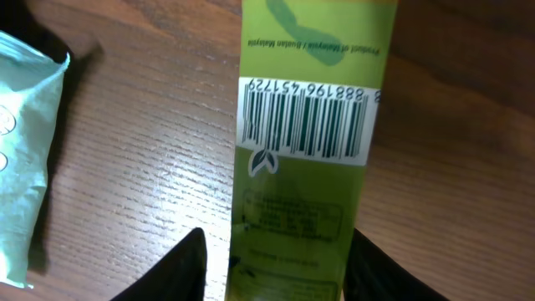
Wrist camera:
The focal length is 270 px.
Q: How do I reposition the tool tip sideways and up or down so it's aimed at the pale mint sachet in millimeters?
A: 106 mm to the left, then 21 mm up
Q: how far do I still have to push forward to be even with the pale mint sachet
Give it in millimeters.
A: 34 mm
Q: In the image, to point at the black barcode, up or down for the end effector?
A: up
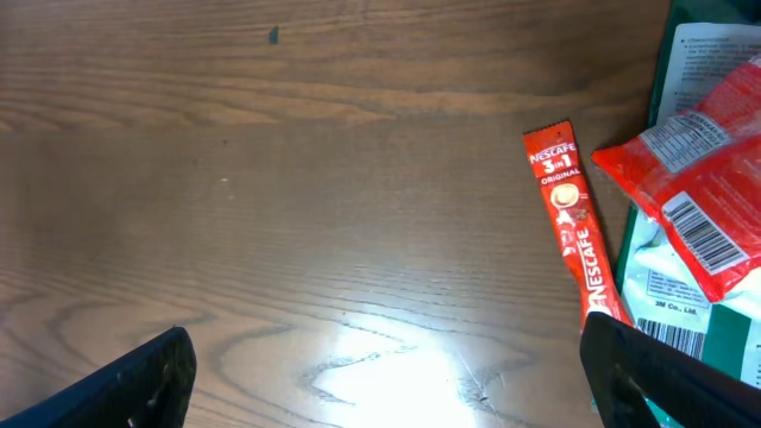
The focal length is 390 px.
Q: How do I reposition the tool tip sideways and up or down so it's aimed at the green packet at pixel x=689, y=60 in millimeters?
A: 203 mm to the right, then 58 mm up
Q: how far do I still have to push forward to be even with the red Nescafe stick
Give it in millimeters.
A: 167 mm
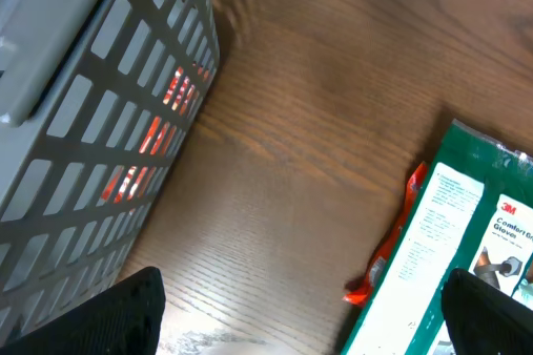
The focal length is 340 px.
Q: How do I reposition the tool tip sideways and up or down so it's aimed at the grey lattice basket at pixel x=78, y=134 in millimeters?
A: 96 mm to the left, then 19 mm up
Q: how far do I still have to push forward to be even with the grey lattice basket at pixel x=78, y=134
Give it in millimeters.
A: 67 mm
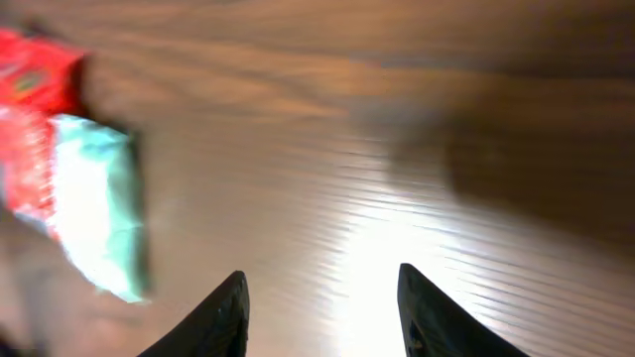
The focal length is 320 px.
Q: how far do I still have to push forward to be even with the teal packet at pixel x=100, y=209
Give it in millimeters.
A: 107 mm
